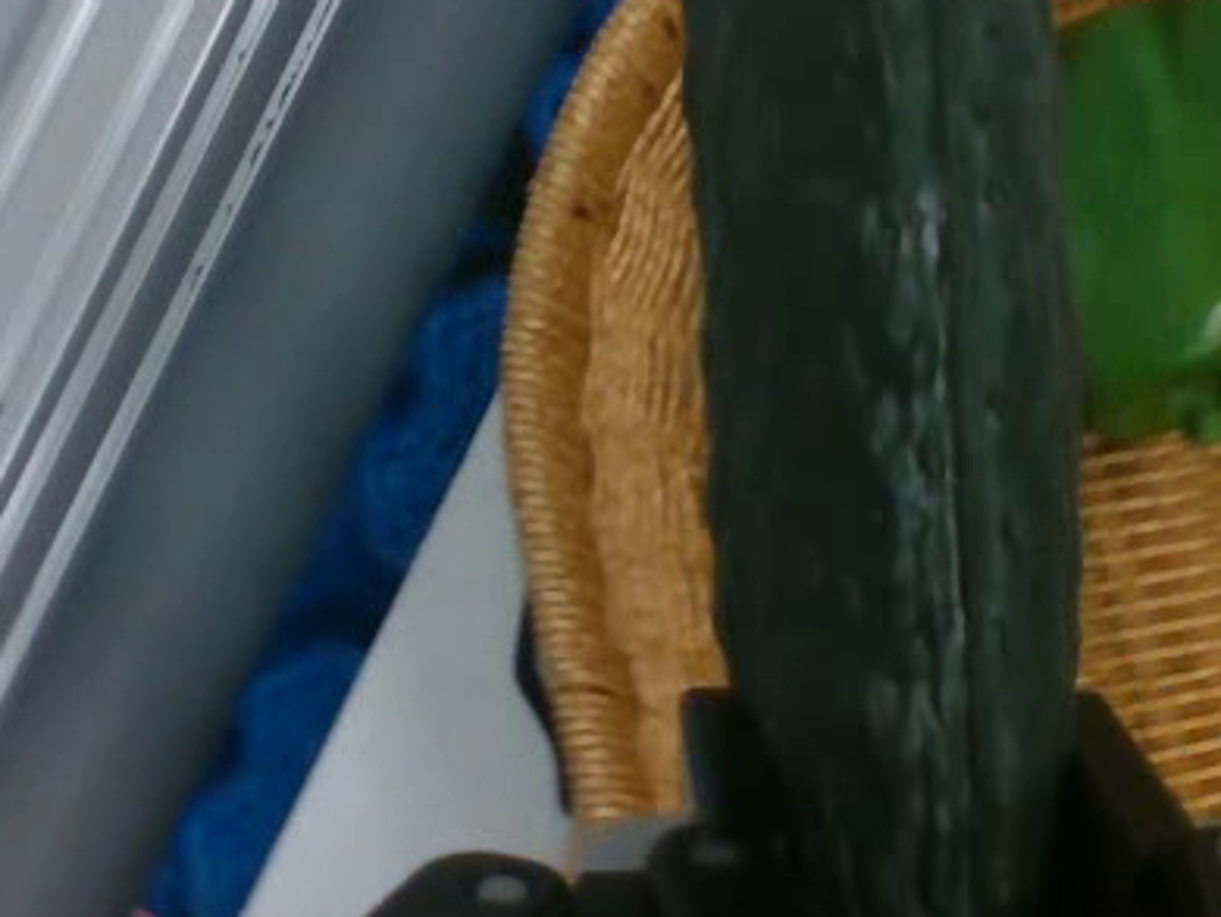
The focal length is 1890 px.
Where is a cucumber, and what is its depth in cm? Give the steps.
Location: (890, 361)
Endpoints: (708, 390), (1077, 367)
Size in pixels = √((1077 − 708)² + (390 − 367)²) = 370 px
True size ≈ 3.0 cm
Distance = focal length × true size / size in pixels = 1890 × 3.0 / 370 = 15.3 cm
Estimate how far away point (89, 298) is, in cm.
48.2
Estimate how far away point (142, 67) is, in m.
0.483
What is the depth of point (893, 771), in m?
0.145
